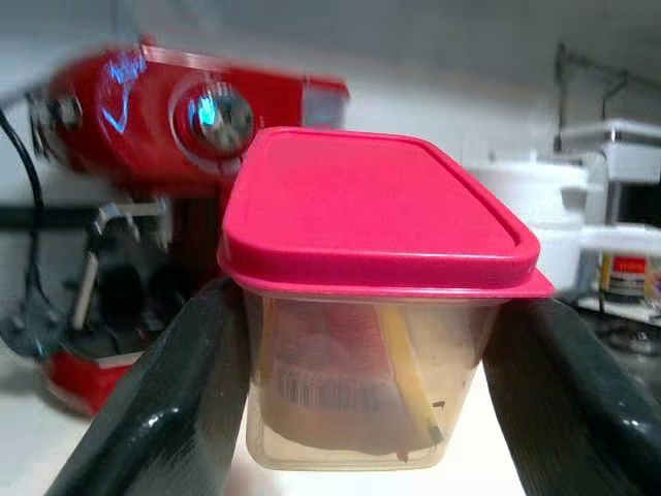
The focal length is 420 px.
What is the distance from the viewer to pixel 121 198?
1.213 feet

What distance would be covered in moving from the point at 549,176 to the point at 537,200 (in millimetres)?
33

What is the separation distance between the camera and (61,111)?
293 mm

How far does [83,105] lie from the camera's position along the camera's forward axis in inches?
11.19

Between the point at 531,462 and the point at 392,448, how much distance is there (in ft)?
0.146

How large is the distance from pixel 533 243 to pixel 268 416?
2.88 inches

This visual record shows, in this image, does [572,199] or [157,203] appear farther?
[572,199]

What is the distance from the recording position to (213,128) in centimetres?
31.6

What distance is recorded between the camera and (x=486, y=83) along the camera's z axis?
2.656 feet

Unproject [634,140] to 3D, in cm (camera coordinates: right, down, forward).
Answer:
(59.8, -21.9, 82.8)

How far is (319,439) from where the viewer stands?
0.349ft

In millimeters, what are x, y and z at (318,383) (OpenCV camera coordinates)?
(-3, 30, 95)

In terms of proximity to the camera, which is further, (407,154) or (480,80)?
(480,80)

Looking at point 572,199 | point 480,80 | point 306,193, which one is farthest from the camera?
point 480,80

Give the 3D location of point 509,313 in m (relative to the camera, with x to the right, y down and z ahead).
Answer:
(0.035, 0.013, 0.083)

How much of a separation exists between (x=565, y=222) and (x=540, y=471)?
1.723ft

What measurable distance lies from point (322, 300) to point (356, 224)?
0.017m

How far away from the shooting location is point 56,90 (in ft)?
0.970

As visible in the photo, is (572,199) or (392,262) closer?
(392,262)

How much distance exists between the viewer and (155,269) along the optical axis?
0.462m

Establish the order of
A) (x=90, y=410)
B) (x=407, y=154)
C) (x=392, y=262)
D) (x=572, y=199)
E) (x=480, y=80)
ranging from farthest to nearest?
(x=480, y=80) > (x=572, y=199) > (x=90, y=410) > (x=407, y=154) > (x=392, y=262)

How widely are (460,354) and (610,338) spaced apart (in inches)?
18.60

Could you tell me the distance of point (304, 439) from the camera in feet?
0.350
